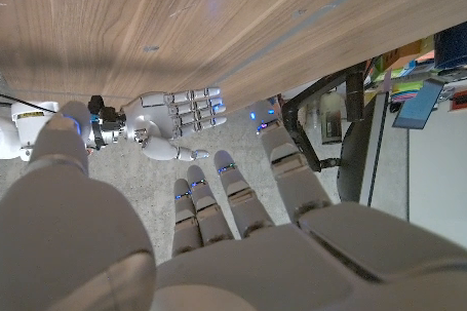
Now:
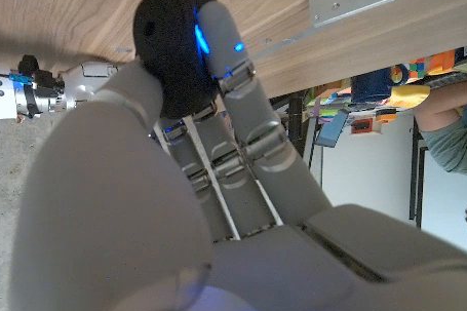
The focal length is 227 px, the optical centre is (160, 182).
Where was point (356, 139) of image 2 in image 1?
[459, 116]
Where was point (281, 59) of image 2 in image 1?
[324, 29]
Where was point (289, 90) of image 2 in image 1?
[346, 64]
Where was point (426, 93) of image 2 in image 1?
out of view
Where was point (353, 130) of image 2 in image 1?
[454, 106]
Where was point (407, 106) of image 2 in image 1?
out of view
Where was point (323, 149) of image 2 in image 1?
[410, 132]
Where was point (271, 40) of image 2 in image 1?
[306, 11]
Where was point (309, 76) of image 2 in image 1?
[369, 43]
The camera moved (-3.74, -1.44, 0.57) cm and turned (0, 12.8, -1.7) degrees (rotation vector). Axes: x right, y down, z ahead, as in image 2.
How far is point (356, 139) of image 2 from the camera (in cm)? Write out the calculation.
Same point in image 1: (459, 116)
Lens distortion: small, but non-square pixels can throw off triangulation
Depth by eye ≈ 190.5 cm
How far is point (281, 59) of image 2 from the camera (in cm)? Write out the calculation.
Same point in image 1: (324, 29)
Lens distortion: small, but non-square pixels can throw off triangulation
Depth by eye ≈ 41.8 cm
